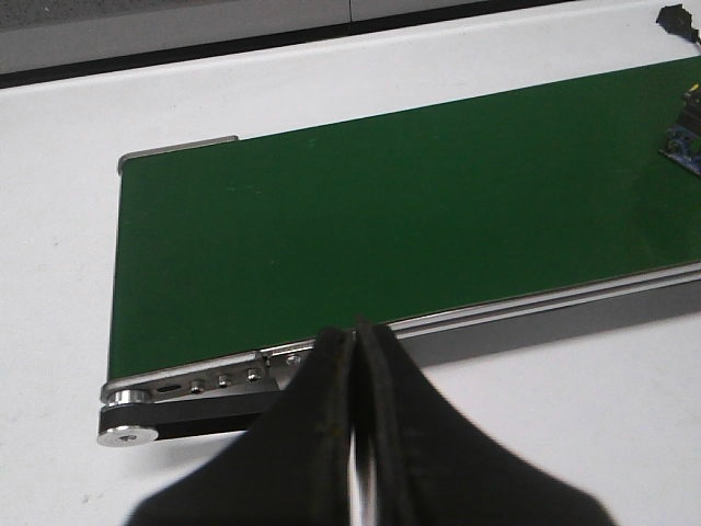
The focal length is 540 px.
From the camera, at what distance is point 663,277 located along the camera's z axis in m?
0.289

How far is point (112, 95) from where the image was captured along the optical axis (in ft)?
1.626

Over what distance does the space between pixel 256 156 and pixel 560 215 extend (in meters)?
0.190

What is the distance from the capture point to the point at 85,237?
1.331ft

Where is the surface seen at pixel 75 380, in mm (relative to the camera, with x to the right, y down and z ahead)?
(-175, 90, 343)

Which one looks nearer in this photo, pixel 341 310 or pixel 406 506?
pixel 406 506

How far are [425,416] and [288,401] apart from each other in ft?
0.069

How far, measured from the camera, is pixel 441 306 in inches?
11.08

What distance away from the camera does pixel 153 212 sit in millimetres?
328

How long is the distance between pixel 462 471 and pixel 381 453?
0.011 metres

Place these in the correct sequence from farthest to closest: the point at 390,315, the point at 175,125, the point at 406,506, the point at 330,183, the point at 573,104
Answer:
1. the point at 175,125
2. the point at 573,104
3. the point at 330,183
4. the point at 390,315
5. the point at 406,506

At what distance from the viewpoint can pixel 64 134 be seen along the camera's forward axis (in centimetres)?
47.0

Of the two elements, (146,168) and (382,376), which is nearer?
(382,376)

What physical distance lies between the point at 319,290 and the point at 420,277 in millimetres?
55

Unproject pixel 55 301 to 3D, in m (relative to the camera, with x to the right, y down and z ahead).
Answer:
(-0.206, 0.044, 0.376)

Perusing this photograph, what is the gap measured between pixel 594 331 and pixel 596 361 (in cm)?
2.0

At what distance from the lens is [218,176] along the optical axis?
341 millimetres

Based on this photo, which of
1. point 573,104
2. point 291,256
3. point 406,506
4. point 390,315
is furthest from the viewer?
point 573,104

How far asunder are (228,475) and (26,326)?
14.49 inches

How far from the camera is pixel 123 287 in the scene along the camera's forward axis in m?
0.299

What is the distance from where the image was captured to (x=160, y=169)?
13.63 inches

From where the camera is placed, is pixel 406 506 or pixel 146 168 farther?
pixel 146 168

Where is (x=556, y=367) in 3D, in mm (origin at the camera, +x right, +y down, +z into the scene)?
(125, 79, 330)
